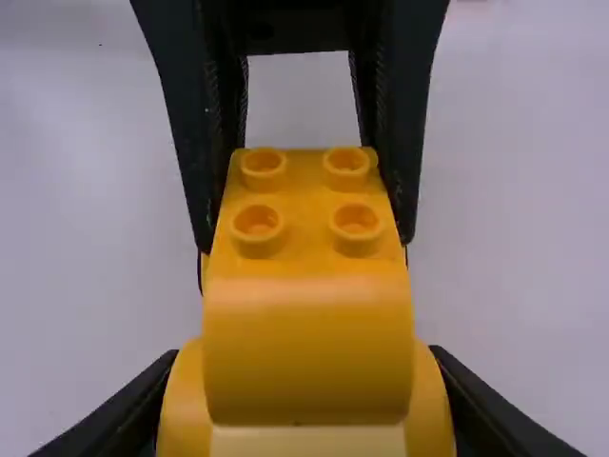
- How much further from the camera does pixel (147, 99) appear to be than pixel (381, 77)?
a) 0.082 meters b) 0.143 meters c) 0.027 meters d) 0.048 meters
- b) 0.143 meters
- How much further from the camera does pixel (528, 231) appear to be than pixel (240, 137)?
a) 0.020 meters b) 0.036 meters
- b) 0.036 meters
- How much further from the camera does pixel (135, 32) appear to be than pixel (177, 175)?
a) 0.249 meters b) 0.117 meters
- b) 0.117 meters
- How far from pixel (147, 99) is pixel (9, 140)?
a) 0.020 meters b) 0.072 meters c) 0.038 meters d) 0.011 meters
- b) 0.072 meters
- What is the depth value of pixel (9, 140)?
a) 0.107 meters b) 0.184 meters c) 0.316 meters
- b) 0.184 meters
